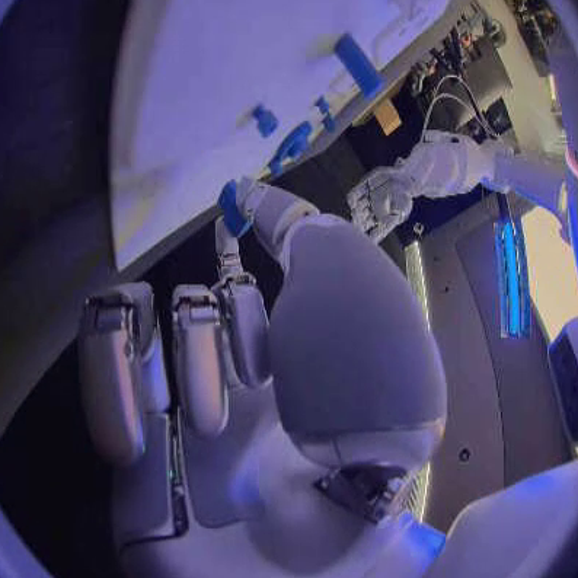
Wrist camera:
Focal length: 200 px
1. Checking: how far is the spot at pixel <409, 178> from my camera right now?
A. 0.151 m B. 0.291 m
B
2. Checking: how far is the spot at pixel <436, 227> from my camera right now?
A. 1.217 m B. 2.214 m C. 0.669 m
B
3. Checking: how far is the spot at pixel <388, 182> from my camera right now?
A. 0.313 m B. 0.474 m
A
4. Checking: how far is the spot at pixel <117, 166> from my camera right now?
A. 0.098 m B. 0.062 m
B
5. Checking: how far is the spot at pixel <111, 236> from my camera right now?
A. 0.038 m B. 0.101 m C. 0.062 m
B
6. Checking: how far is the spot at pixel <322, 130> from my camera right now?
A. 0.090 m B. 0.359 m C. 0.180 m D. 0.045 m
B
